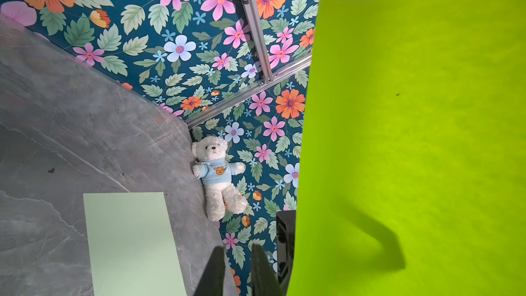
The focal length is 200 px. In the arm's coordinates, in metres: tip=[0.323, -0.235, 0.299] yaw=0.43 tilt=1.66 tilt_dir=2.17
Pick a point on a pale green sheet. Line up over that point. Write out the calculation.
Pale green sheet: at (135, 270)
Where the gripper would land: (241, 254)
Offset right in the picture: about 0.126 m (as if seen from straight overhead; perspective puts the point's pixel left of the landing spot)
Offset up in the picture: about 0.220 m (as if seen from straight overhead; perspective puts the point's pixel below the landing spot)
Picture right, in the arm's axes = (cos(yaw), sin(yaw)) = (cos(0.43), sin(0.43)) = (0.909, 0.417)
Picture up, in the arm's axes = (-sin(yaw), cos(yaw)) = (-0.417, 0.909)
Move = offset right * picture right + offset up * picture up = 0.126 * (0.909, 0.417) + 0.220 * (-0.417, 0.909) = (0.023, 0.253) m
Goal = tip + move = (0.323, -0.235) + (0.023, 0.253) = (0.346, 0.018) m
Distance to move = sqrt(0.023^2 + 0.253^2) = 0.254 m
Lined up before the move (within 0.02 m)? 0.254 >= 0.02, so no
